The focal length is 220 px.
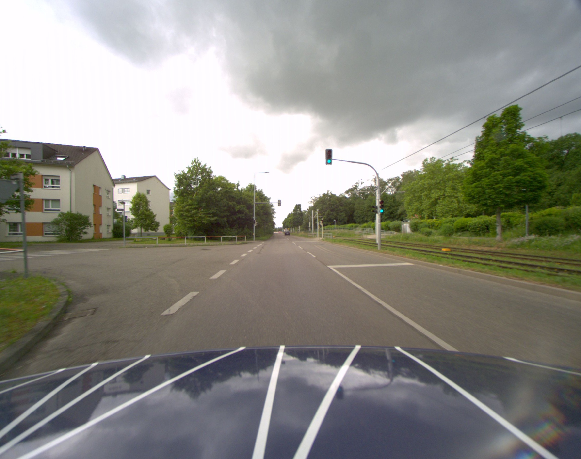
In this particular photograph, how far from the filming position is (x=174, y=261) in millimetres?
12067

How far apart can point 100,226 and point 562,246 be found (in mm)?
46945

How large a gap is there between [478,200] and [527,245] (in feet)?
12.9

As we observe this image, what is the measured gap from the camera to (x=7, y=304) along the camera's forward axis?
4609 mm

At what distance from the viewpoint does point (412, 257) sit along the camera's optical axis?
10845mm

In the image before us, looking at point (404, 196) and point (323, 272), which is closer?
point (323, 272)

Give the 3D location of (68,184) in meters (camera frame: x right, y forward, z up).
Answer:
(-26.12, 25.42, 5.27)

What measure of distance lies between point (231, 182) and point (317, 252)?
26.0 m

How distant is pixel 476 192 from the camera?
16594 millimetres

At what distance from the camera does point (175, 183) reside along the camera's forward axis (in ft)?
89.3

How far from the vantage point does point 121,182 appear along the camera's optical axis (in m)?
51.8

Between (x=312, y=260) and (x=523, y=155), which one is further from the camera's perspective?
(x=523, y=155)

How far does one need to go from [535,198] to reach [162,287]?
893 inches

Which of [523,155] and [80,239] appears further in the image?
[80,239]

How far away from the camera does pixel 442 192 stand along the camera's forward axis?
5605 centimetres

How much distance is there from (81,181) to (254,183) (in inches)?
1146

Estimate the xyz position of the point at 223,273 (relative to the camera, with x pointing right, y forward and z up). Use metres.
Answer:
(-2.66, 8.71, -1.75)

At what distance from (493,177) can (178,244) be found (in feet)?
95.0

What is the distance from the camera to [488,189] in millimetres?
16160

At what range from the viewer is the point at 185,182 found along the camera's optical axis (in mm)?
27122

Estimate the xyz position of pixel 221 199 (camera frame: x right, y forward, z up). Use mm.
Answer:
(-10750, 34403, 4605)

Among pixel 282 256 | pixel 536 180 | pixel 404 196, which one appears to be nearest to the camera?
pixel 282 256

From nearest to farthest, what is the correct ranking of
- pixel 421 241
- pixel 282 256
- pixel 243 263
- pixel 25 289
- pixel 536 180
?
pixel 25 289, pixel 243 263, pixel 282 256, pixel 536 180, pixel 421 241
